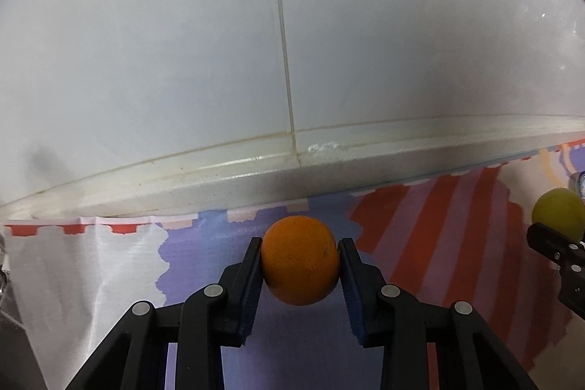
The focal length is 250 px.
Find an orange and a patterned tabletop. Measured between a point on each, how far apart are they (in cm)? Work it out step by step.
Orange: pixel (299, 264), depth ≈ 9.0 cm
Patterned tabletop: pixel (287, 371), depth ≈ 11.4 cm
Difference across the image ≈ 7.9 cm
Depth difference = 11.4 - 9.0 = 2.4 cm
Total distance = sqrt(difference across the image^2 + depth difference^2) = sqrt(7.9^2 + 2.4^2) = 8.3 cm
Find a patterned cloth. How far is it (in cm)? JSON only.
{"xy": [433, 230], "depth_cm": 17.3}
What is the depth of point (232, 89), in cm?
13.9
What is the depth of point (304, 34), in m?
0.12
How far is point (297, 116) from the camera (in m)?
0.16
